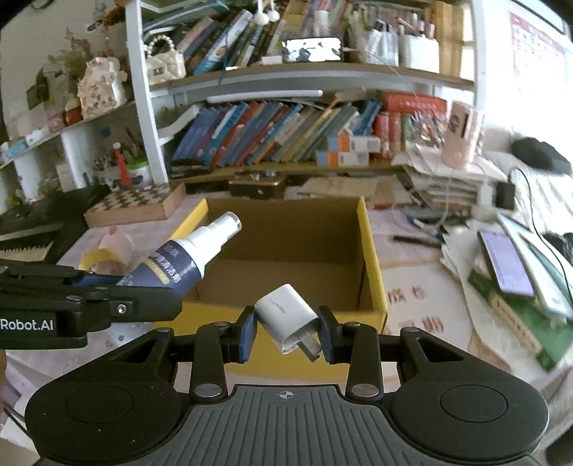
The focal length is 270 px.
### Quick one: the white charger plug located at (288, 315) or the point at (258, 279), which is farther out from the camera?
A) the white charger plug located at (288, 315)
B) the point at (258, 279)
B)

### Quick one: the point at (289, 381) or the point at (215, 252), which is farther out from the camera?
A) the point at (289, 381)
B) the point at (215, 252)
A)

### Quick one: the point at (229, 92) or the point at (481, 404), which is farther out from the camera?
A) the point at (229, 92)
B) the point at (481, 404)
A)

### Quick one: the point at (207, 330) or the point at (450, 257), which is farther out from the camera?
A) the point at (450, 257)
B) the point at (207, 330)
A)

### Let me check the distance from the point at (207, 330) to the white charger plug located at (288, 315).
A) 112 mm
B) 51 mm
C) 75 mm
B)

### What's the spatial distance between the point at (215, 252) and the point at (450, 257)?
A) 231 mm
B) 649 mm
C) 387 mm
C)

